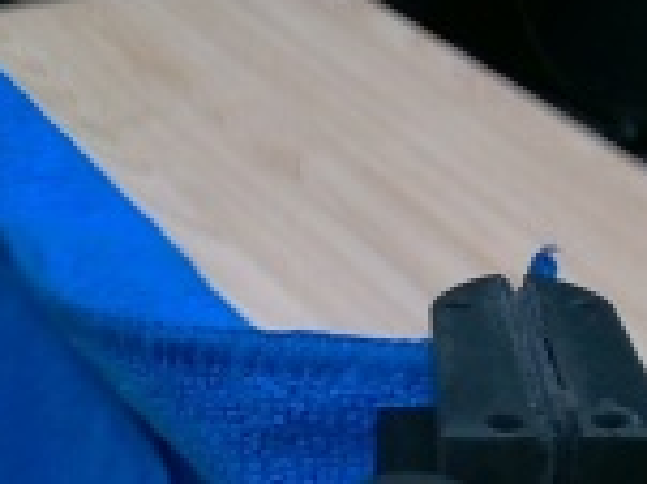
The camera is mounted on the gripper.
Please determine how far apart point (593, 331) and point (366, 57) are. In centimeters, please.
53
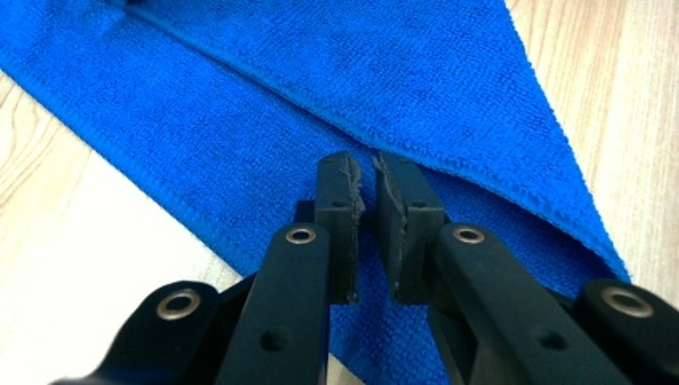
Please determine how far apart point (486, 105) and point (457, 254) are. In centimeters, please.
6
